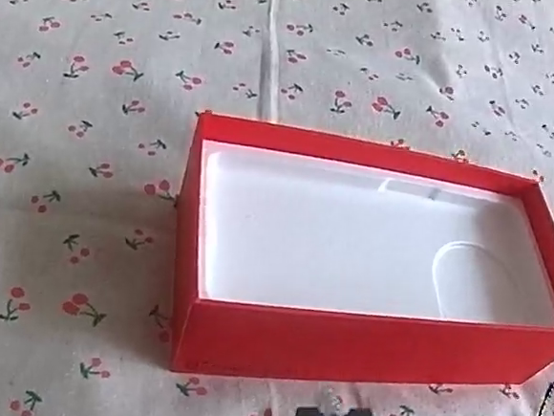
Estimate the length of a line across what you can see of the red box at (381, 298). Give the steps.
Real size ≈ 10.8 cm
Edge pixels: (377, 381), (391, 147)
Size in pixels = sqrt((391 - 377)^2 + (381 - 147)^2) = 234 px
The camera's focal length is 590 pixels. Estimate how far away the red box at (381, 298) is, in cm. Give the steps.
Distance = focal length * real size / size in pixels = 590 * 10.8 / 234 = 27.2 cm
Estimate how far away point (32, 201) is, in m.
0.244
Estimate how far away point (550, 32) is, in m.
0.475
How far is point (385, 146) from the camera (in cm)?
26.4
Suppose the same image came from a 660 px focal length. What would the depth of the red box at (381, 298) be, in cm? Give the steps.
Distance = focal length * real size / size in pixels = 660 * 10.8 / 234 = 30.5 cm
